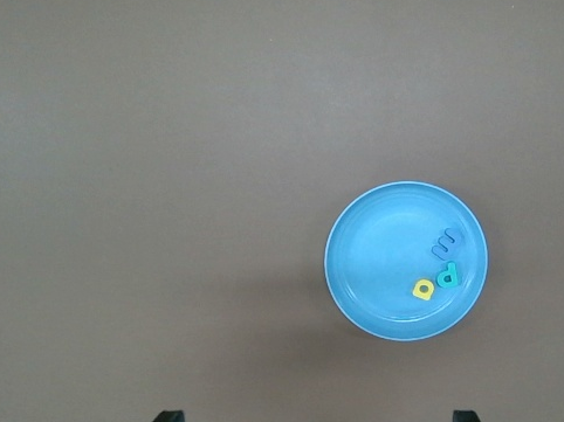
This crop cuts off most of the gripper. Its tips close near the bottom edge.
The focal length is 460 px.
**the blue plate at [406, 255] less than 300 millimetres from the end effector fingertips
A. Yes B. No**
B

